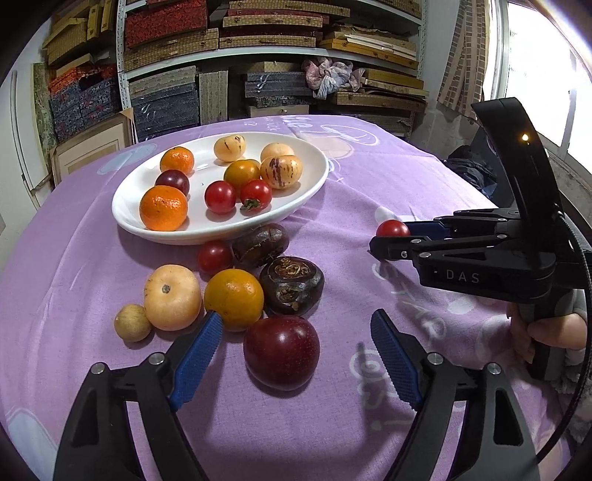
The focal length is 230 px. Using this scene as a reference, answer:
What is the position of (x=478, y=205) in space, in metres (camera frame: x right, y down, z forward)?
(0.307, -0.078, 0.288)

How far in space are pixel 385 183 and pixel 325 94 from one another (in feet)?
3.48

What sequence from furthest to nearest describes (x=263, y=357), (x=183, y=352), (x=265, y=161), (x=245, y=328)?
(x=265, y=161) > (x=245, y=328) > (x=263, y=357) > (x=183, y=352)

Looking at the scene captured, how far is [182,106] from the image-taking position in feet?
3.13

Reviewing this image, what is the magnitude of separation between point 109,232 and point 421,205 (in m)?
0.38

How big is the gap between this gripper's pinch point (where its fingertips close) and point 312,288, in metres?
0.02

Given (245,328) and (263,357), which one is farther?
(245,328)

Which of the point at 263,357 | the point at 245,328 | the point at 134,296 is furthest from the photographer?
the point at 134,296

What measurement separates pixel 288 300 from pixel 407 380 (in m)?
0.08

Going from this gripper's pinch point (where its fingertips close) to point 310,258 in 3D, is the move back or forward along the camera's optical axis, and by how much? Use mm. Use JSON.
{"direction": "forward", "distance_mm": 52}

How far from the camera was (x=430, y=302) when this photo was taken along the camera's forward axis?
0.498 ft

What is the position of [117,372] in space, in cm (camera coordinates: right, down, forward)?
(-6.9, 4.6, 5.8)

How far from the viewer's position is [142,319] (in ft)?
0.37

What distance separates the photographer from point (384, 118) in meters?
1.23

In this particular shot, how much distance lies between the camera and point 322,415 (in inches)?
3.91

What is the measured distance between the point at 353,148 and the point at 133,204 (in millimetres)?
369

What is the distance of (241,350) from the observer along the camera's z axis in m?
0.13

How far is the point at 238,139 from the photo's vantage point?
0.27 m

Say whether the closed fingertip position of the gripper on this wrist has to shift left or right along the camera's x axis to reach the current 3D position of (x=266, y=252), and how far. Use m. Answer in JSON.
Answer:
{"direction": "left", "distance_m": 0.020}

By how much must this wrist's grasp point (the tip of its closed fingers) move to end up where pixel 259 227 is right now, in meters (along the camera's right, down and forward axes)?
(-0.024, -0.051, 0.020)

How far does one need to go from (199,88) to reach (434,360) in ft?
4.57

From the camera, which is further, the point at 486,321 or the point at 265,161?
the point at 265,161

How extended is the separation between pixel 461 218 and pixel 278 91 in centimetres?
127.4

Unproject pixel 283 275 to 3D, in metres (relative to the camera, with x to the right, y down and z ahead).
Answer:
(-0.008, 0.015, 0.141)

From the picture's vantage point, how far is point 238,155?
28.6 centimetres

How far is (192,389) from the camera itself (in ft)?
0.23

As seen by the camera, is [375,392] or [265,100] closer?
[375,392]
